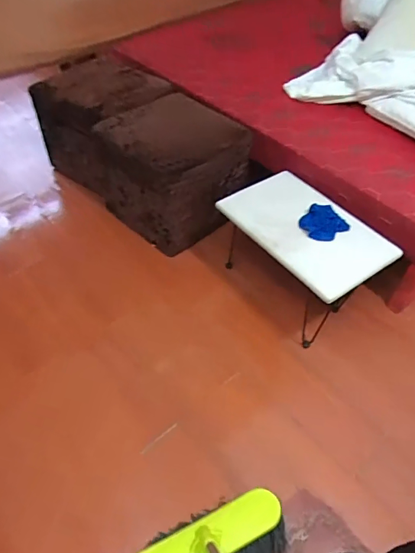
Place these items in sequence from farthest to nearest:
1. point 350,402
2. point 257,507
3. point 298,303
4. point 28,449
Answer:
point 298,303
point 350,402
point 28,449
point 257,507

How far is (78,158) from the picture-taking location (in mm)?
1638

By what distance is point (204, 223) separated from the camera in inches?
62.05

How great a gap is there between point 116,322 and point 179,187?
496mm

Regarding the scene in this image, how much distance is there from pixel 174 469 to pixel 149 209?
81.4 centimetres

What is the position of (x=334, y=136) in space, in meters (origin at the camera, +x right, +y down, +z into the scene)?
(0.425, -0.469, 1.440)

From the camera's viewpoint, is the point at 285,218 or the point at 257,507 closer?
the point at 257,507

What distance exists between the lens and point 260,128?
4.784 ft

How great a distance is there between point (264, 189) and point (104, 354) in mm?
722

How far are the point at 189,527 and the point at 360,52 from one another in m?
1.55

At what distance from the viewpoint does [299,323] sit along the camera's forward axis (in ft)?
4.56

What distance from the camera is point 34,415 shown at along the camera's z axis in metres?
1.22

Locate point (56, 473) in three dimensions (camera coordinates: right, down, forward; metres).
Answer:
(-0.394, 0.515, 1.126)

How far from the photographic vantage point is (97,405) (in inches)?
49.69

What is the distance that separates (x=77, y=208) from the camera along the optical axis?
1.71 metres

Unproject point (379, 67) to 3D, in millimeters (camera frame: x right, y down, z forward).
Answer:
(562, -683, 1406)

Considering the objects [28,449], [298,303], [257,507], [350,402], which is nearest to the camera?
[257,507]

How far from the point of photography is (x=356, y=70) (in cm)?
146.3

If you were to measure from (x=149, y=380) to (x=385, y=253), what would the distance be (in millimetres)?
792

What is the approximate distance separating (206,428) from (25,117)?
157.3 centimetres

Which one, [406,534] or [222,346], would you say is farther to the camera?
[222,346]

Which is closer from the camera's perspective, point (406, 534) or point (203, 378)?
point (406, 534)

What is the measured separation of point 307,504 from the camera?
107.9 centimetres
